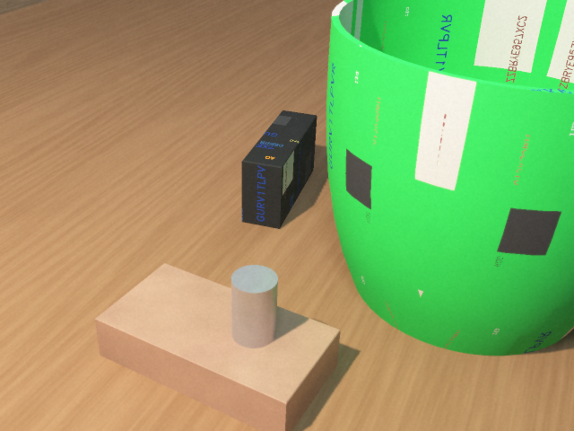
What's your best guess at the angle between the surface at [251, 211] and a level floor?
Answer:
90°
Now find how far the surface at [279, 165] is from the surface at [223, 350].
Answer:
172 millimeters
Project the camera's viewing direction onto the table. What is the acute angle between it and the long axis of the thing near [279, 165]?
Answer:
15°
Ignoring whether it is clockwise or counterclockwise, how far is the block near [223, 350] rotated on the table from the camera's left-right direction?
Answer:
29°
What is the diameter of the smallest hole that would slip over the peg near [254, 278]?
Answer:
25 millimeters
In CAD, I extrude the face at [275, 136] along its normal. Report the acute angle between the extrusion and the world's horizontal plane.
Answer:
90°
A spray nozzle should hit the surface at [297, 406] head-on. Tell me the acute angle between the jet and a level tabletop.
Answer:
0°
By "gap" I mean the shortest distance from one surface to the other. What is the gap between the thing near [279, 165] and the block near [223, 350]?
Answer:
105 millimeters
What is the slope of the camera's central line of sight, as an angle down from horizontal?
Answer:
31°
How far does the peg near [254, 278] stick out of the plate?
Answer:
38 millimeters
